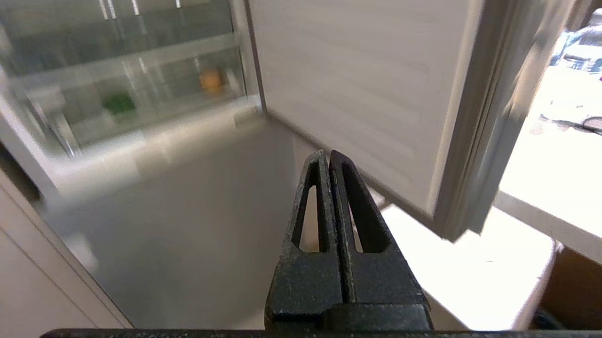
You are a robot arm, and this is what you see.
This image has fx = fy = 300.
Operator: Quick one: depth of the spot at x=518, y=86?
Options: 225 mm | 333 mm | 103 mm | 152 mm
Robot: 333 mm
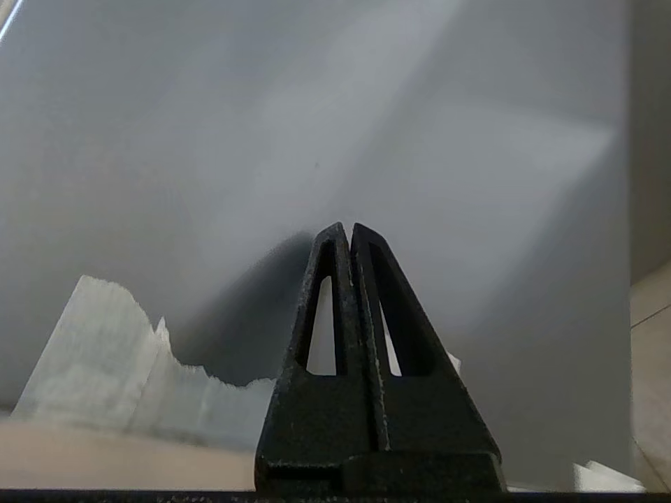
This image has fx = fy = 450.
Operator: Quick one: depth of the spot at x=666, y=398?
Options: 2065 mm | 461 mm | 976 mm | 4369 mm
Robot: 976 mm
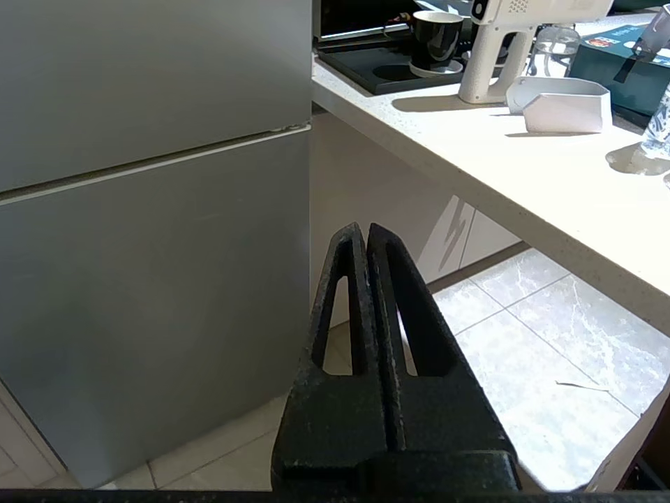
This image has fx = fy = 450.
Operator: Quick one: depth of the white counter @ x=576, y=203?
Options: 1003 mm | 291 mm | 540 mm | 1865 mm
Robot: 540 mm
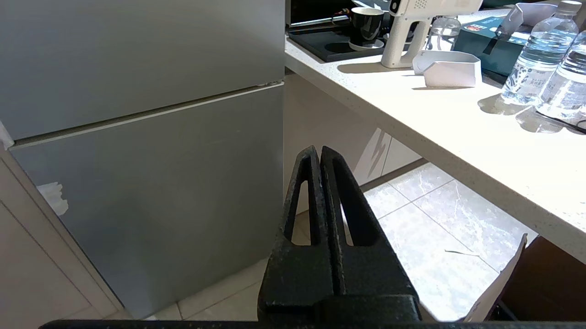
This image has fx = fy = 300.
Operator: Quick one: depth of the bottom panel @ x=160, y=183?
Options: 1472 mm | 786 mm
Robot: 786 mm
